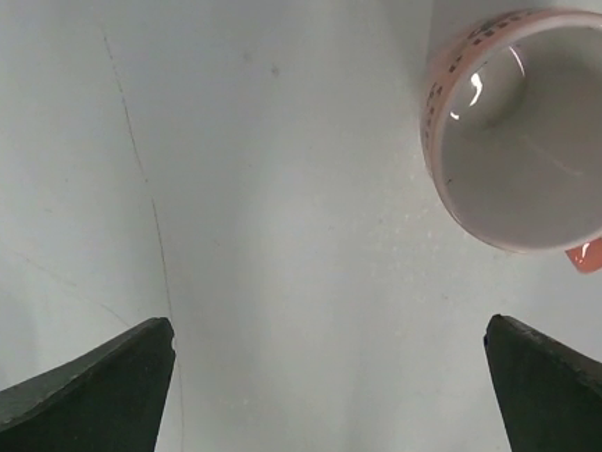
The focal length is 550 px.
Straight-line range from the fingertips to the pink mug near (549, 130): 11.8 cm.
